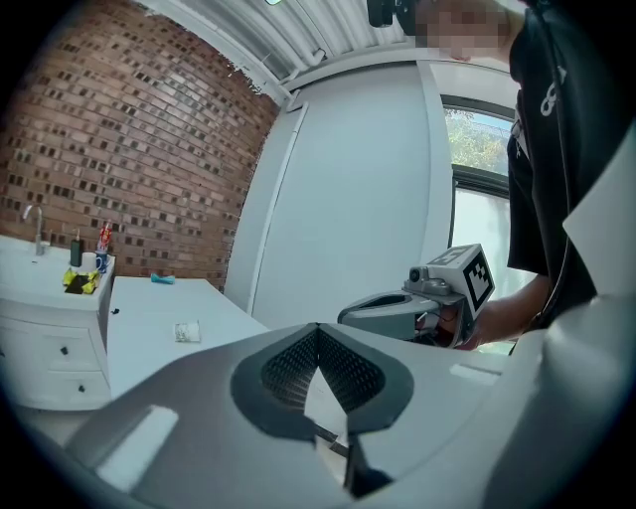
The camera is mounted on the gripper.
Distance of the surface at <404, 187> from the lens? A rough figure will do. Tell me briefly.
I'd estimate 61 centimeters.
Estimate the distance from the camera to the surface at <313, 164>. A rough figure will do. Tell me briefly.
88 centimeters.
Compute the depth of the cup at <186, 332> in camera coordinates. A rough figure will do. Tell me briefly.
Estimated at 35 centimeters.
